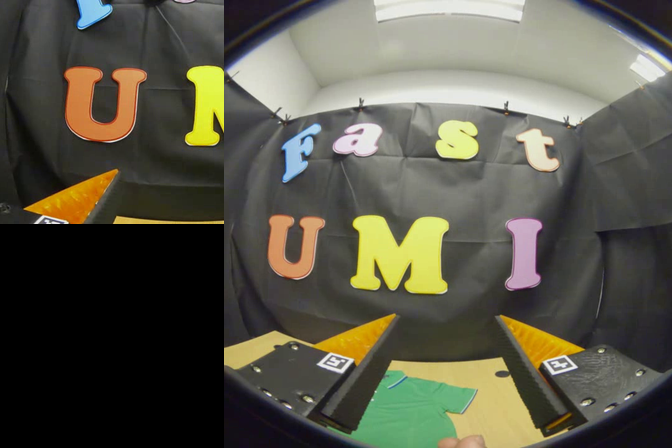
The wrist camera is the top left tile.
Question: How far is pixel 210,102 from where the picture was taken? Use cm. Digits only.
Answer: 63.0

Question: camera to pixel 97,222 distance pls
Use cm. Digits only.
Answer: 10.0

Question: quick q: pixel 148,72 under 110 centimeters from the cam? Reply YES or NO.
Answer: YES

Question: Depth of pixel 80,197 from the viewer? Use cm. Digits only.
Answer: 12.0

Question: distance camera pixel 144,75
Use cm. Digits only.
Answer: 72.0

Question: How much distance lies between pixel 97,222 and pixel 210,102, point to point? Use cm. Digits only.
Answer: 62.7

